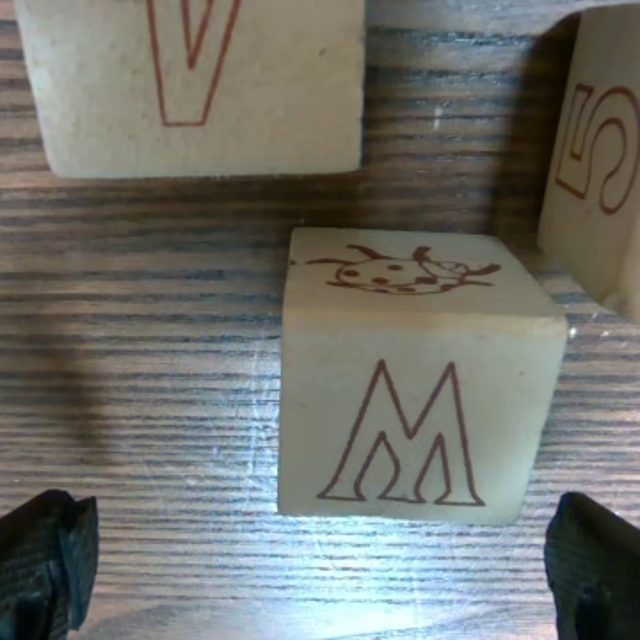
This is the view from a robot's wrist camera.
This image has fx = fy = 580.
Should the gripper move down or up in the image to stay away from the ladybug at (x=418, y=276)?
down

Gripper fingertips to the block at (x=427, y=328), straight line: more than 2 cm? Write 1 for yes and 0 for no.
1

What direction should the gripper shift laterally to get closer to the ladybug at (x=418, y=276)?
right

